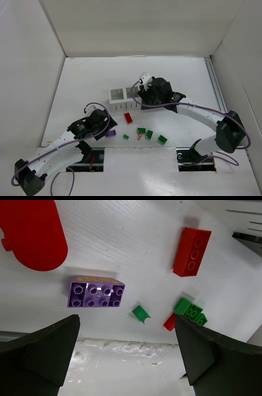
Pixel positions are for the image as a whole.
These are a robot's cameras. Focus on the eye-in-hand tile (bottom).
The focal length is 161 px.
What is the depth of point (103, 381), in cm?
29.9
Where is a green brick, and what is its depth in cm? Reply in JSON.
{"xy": [190, 310], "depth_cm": 28.6}
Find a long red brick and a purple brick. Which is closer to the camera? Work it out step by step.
Long red brick: at (191, 252), depth ≈ 21.4 cm
Purple brick: at (95, 292), depth ≈ 17.4 cm
Comparison: 17.4 < 21.4
Closer: purple brick
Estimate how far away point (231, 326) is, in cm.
47.1
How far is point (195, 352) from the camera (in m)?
0.102
